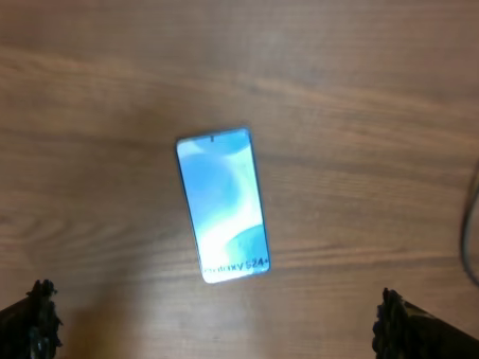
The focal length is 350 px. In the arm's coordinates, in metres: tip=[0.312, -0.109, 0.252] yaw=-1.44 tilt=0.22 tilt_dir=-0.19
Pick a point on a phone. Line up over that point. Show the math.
Phone: pixel (216, 163)
Spot straight below the gripper: (202, 164)
Gap right in the image ≈ 0.013 m
Gap up in the image ≈ 0.000 m
Image right, in the arm's axes = (cos(yaw), sin(yaw)) = (cos(-1.44), sin(-1.44)) = (0.130, -0.991)
Image up, in the arm's axes = (-sin(yaw), cos(yaw)) = (0.991, 0.130)
Move = gap right · image right + gap up · image up = 0.013 · (0.130, -0.991) + 0.000 · (0.991, 0.130) = (0.002, -0.013) m
Target = tip + move = (0.312, -0.109) + (0.002, -0.013) = (0.314, -0.122) m
Length of the move = √(0.002² + (-0.013)²) = 0.013 m
Lined up to begin with (within 0.02 m)? 0.013 < 0.02, so yes
